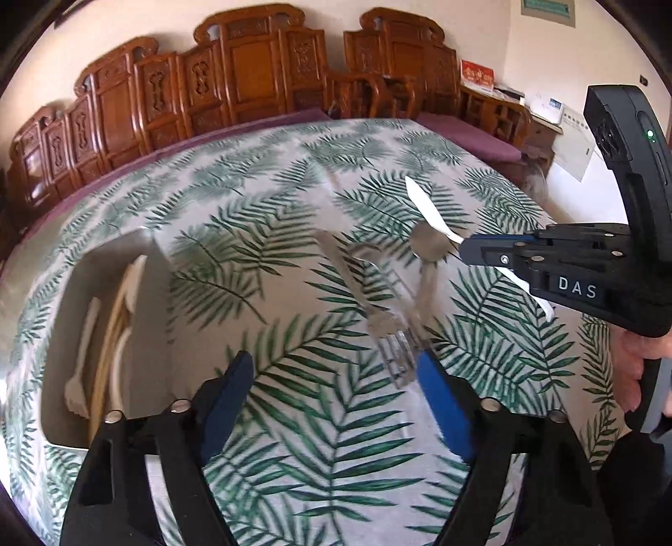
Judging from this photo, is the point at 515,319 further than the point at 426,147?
No

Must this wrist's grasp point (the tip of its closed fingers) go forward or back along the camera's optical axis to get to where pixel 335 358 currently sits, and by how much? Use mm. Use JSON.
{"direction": "forward", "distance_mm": 52}

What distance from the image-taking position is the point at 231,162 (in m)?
0.405

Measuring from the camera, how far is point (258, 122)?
0.937 meters

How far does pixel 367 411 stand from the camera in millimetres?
157

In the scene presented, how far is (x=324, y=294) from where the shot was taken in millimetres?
219

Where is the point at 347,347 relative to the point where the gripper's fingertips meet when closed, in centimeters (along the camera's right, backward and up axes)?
(0.9, -5.7, -1.1)

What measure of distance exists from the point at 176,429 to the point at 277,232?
9.26 inches

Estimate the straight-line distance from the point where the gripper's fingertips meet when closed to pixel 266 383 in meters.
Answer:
0.070

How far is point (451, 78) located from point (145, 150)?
5.566ft

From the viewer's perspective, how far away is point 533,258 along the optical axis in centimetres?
10.0

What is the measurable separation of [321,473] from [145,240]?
10.01 inches

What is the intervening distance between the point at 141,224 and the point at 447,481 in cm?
45.8

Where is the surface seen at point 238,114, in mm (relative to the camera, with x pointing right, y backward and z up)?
(-443, -926, 784)

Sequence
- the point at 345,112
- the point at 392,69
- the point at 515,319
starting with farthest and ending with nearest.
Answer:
the point at 392,69 → the point at 345,112 → the point at 515,319

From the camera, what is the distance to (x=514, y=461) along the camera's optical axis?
0.121 metres

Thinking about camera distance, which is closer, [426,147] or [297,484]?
[297,484]

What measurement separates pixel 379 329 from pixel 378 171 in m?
0.271

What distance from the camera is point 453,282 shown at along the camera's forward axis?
22.8cm

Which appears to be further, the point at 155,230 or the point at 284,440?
the point at 155,230

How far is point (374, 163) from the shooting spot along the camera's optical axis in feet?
1.266

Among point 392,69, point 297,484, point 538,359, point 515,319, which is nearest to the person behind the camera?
point 297,484

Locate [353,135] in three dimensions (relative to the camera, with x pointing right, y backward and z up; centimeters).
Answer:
(3.9, -48.2, 32.0)

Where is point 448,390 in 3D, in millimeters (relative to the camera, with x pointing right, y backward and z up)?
(41, -82, -38)

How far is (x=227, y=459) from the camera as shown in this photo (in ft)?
0.431

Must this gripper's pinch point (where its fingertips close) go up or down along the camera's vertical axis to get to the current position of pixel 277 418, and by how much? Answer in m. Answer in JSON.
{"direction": "down", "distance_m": 0.053}

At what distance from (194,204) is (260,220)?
0.129m
